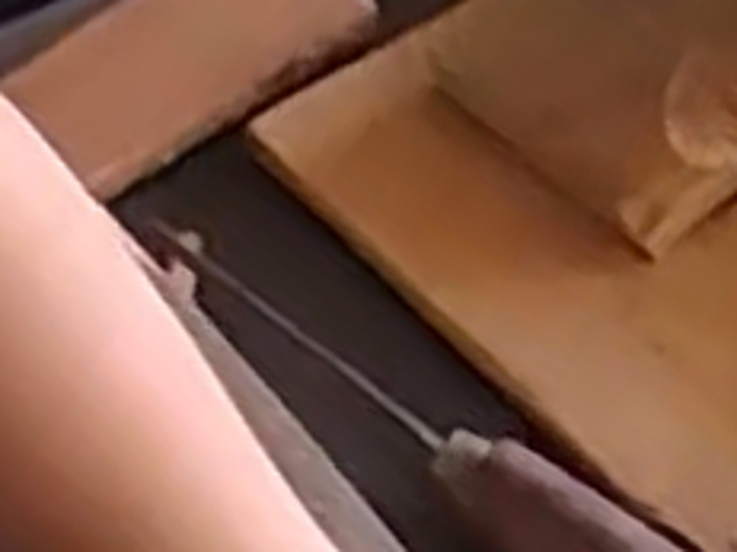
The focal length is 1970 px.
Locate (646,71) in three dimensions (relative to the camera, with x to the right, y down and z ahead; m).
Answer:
(0.092, -0.068, 0.651)

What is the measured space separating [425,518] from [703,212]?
0.149m

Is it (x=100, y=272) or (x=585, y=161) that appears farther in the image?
(x=585, y=161)

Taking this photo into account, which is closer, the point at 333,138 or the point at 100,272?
the point at 100,272

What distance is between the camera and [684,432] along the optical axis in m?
0.616

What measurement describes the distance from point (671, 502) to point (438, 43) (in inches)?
7.52

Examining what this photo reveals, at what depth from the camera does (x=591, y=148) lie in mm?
655

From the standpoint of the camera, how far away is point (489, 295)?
64.6 centimetres

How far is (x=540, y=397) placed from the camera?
62.3 centimetres

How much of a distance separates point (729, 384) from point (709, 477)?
39 millimetres

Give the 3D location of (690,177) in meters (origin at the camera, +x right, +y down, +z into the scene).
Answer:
(0.106, -0.033, 0.644)

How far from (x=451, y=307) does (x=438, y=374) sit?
0.088ft

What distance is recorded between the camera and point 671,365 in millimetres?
633

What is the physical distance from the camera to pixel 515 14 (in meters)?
0.699

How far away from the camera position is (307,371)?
62.0 centimetres

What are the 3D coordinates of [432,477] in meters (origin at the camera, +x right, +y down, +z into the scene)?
(0.019, 0.060, 0.594)

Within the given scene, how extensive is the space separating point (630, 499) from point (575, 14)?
0.601 feet

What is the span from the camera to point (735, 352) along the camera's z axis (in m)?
0.635

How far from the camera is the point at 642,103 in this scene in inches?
25.55

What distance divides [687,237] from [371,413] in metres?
0.126
